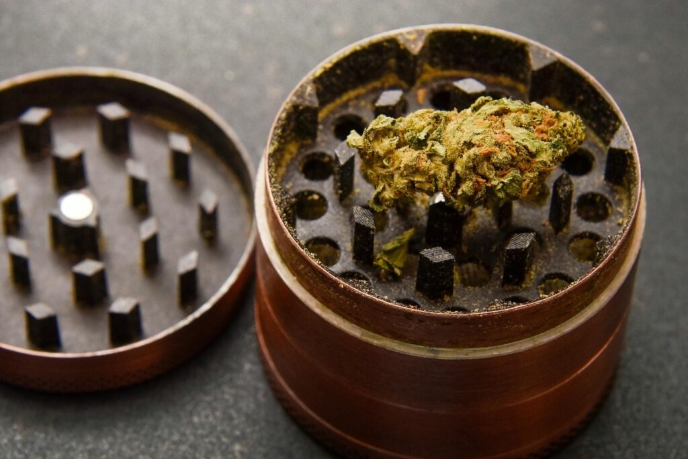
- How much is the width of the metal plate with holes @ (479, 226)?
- About 2 inches across.
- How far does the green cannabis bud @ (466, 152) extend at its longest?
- I'd guess 1 inch.
